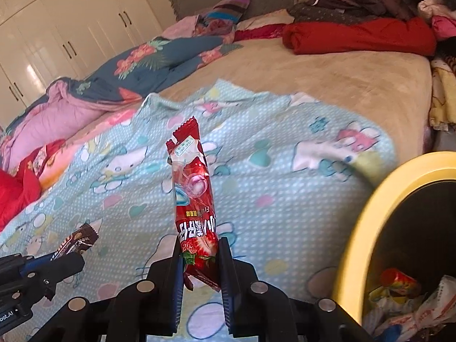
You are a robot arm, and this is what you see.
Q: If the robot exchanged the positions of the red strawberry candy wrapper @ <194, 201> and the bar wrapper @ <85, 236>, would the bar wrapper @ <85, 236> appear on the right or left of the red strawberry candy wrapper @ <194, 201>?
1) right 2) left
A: 1
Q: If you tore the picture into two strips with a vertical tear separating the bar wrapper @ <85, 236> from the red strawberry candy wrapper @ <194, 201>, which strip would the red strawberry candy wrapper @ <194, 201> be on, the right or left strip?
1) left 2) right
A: 2
